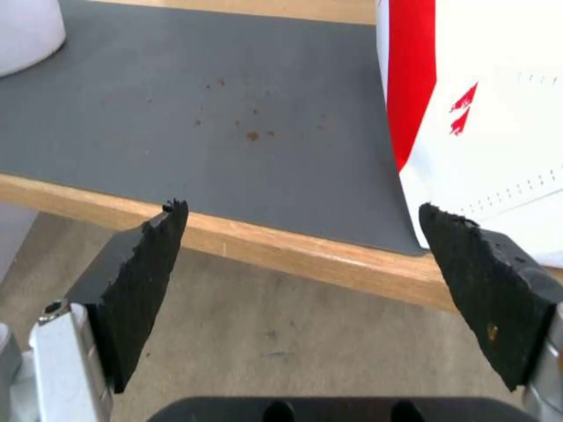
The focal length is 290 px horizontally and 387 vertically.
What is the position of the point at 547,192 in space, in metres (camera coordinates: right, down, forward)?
(0.182, -0.008, 0.195)

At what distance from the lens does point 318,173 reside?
0.291 m

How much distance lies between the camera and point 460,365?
92.6 centimetres

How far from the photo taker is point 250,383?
0.880 m

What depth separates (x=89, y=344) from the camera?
0.073 meters

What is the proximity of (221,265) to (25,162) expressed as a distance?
847mm

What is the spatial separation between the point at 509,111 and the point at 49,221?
65.42 inches

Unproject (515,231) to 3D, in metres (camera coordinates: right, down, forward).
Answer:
(0.173, 0.013, 0.210)

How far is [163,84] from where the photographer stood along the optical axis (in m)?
0.391

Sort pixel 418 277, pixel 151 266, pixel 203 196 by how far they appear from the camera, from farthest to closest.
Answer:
pixel 203 196 → pixel 418 277 → pixel 151 266

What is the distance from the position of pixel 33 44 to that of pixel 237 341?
77.4cm

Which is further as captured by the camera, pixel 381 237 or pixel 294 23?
pixel 294 23

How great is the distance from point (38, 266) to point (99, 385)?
1.476 meters

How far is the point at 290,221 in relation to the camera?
0.837ft

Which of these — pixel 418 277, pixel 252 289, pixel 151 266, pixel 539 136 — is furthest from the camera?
pixel 252 289

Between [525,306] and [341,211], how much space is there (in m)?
0.184

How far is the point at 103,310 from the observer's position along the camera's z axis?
75mm

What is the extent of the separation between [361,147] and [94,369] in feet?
0.948

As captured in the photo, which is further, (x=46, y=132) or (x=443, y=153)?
(x=46, y=132)

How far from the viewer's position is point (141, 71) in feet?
1.350

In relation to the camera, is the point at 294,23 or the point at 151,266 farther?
the point at 294,23

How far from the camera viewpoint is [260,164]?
298 mm

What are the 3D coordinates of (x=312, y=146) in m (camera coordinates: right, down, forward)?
(0.033, -0.052, 0.316)
